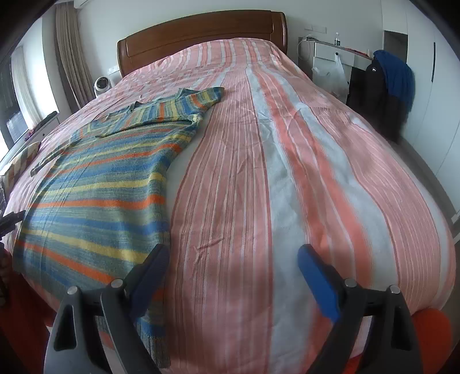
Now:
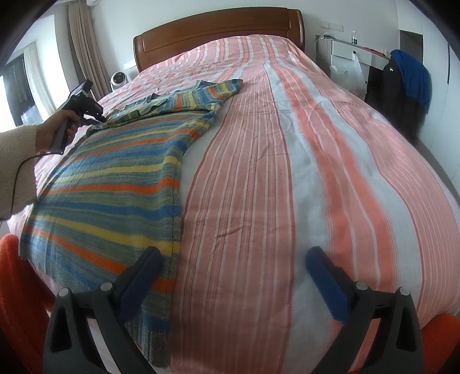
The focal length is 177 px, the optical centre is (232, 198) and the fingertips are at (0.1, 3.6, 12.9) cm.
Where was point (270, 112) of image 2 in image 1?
[250, 122]
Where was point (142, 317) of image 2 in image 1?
[140, 324]
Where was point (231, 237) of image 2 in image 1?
[213, 248]
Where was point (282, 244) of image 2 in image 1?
[259, 253]
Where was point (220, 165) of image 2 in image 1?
[202, 180]
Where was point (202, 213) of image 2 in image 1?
[186, 227]
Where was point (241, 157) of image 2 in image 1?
[222, 171]
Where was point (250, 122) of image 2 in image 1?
[230, 133]
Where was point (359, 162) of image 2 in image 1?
[336, 171]
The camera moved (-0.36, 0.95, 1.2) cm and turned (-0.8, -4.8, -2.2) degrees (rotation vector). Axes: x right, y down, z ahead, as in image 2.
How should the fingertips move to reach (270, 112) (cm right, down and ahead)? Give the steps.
Match in image 1: (250, 122)
Lens distortion: too large to triangulate
Depth by eye ≈ 25.1 cm
Right of the camera ≈ 6.0 cm
Down from the camera ≈ -13.5 cm
From the fingertips = (right, down, depth) - fingertips = (6.0, -13.5, 25.1) - (0.1, 3.6, 12.9) = (5.9, -17.1, 12.2) cm
Between the fingers? no
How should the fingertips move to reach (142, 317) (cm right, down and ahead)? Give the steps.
Match in image 1: (140, 324)
Lens distortion: too large to triangulate
Depth by eye ≈ 8.7 cm
Right of the camera ≈ -6.0 cm
Down from the camera ≈ 7.9 cm
From the fingertips = (right, down, depth) - fingertips = (-6.0, 7.9, 8.7) - (0.1, 3.6, 12.9) = (-6.1, 4.3, -4.2) cm
Between the fingers? no
